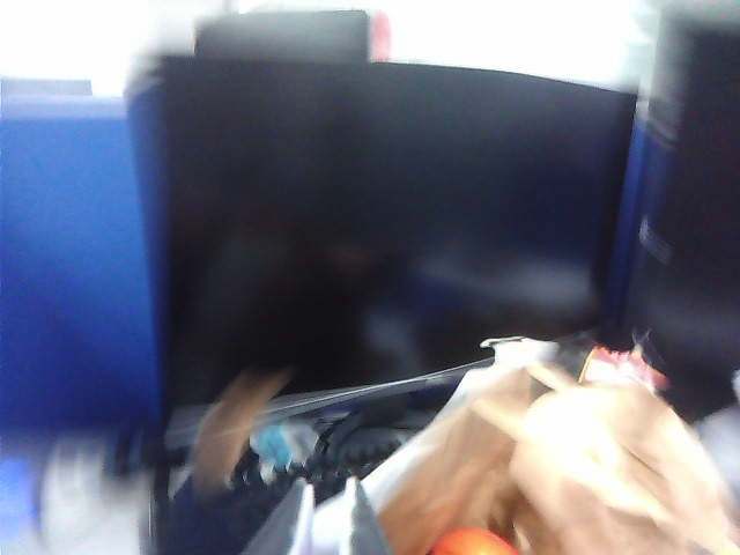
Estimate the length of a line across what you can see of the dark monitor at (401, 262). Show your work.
Real size ≈ 33.7 cm
Opposite edges: (387, 64), (409, 376)
Size in the image = √((409 - 387)² + (376 - 64)²) = 313 px
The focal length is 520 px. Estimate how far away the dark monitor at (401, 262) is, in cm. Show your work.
Depth = focal length × real size / size in the image = 520 × 33.7 / 313 = 56.0 cm
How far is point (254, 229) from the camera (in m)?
0.473
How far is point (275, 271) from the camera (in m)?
0.494
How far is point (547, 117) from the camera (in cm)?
60.0
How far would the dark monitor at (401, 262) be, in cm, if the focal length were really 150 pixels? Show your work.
Depth = focal length × real size / size in the image = 150 × 33.7 / 313 = 16.2 cm
